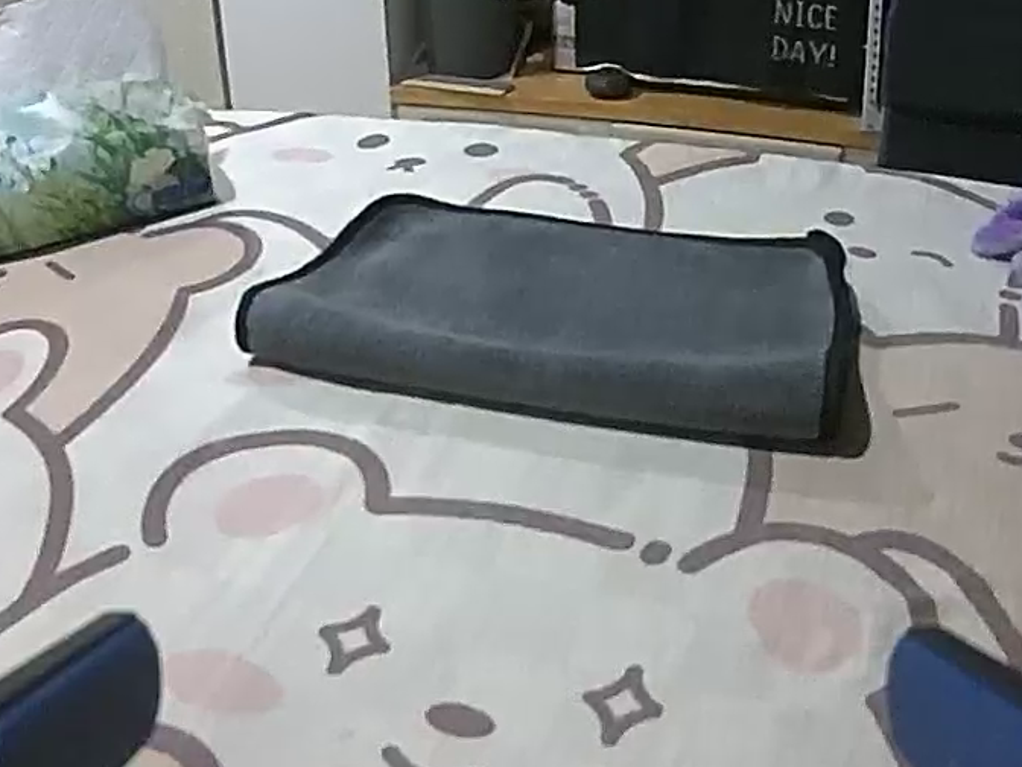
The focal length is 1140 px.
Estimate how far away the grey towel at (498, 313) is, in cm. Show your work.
Physical size: about 30.6 cm
Endpoints: (250, 291), (855, 345)
Apparent size = sqrt((855 - 250)^2 + (345 - 291)^2) = 607 px
Depth = focal length * physical size / apparent size = 1140 * 30.6 / 607 = 57.5 cm
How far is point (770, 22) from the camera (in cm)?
220.1
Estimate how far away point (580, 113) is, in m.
2.330
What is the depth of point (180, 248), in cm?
69.0
